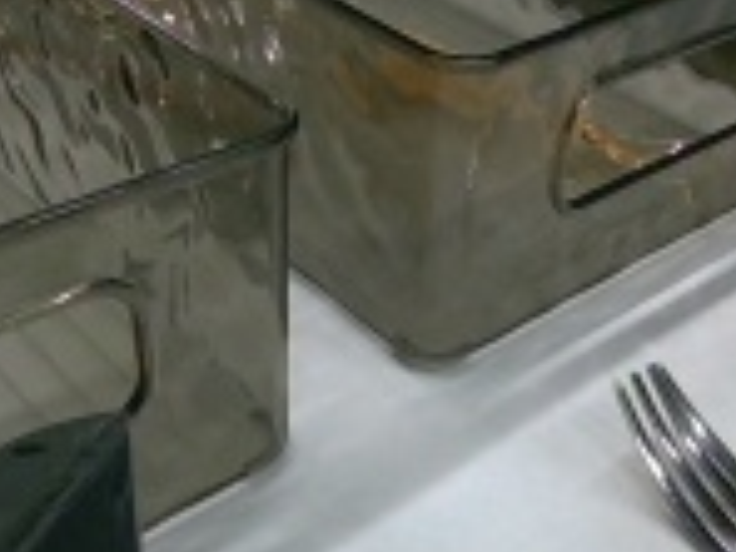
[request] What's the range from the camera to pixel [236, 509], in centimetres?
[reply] Estimated at 21.2 cm.
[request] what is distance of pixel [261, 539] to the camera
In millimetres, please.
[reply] It's roughly 206 mm from the lens.
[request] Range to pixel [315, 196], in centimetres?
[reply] Depth: 25.4 cm.
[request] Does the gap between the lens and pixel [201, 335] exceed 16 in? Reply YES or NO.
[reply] NO
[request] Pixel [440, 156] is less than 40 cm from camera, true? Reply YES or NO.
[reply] YES
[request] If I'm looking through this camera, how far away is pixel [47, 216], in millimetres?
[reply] That's 156 mm.
